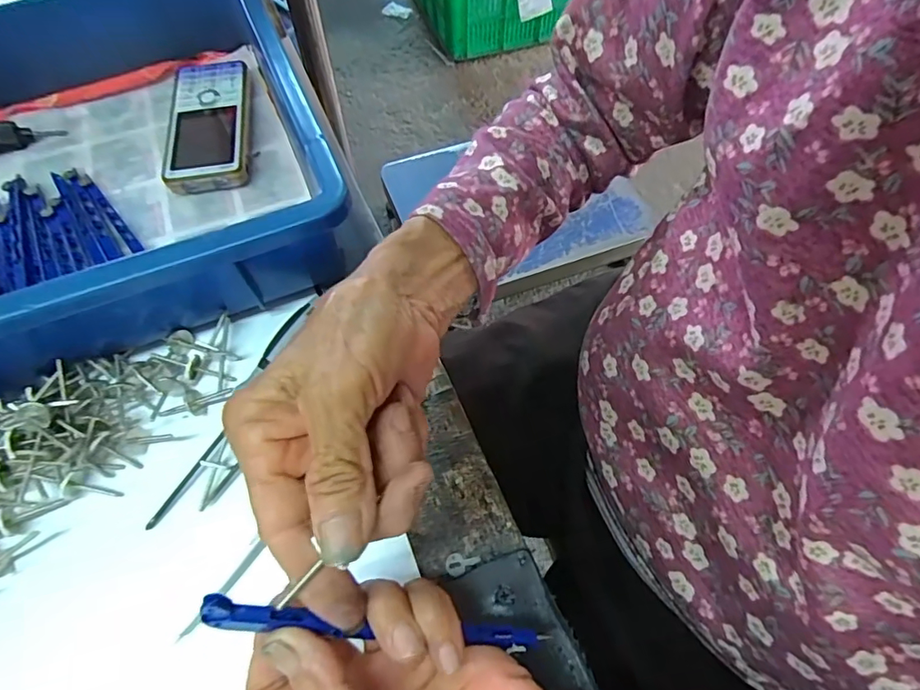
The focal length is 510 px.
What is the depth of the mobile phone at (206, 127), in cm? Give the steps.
Edge pixels: (209, 63), (204, 193)
True size parallel to the image plane: about 9.9 cm
Apparent size = sqrt((209 - 204)^2 + (193 - 63)^2) = 130 px
Depth = focal length * true size / apparent size = 510 * 9.9 / 130 = 38.8 cm
